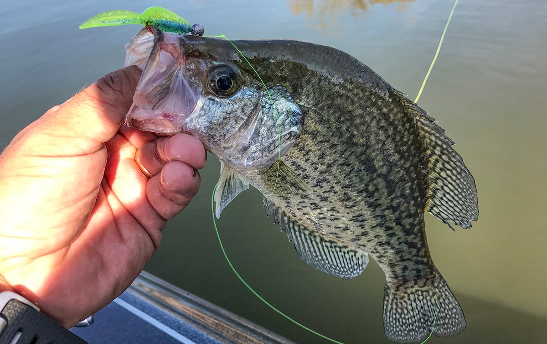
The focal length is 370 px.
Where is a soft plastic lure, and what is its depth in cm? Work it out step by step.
Pixel: (145, 19)
Edges: (85, 21), (203, 27)
Apparent size = sqrt((203 - 85)^2 + (27 - 21)^2) = 118 px
Physical size ≈ 6.1 cm
Distance from the camera = focal length * physical size / apparent size = 370 * 6.1 / 118 = 19.1 cm
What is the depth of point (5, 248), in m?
0.191
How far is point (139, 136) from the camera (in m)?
0.259
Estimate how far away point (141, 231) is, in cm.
25.8
